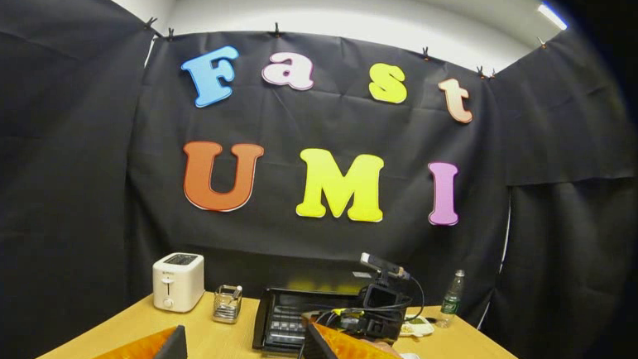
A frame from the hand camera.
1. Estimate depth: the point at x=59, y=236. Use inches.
In this image, the depth of the point at x=59, y=236 is roughly 19.0 in.
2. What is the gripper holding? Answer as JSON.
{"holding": null}
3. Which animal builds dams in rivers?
The beaver
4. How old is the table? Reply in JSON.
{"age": null, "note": "can't tell from the photo"}
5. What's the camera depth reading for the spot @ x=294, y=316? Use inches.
In this image, the depth of the spot @ x=294, y=316 is roughly 19.3 in.
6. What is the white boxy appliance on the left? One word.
Toaster
